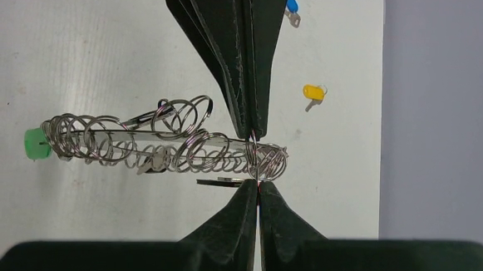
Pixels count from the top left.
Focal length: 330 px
[request] Is the yellow key less than 300 millimetres away from the gripper tips or not?
[reply] no
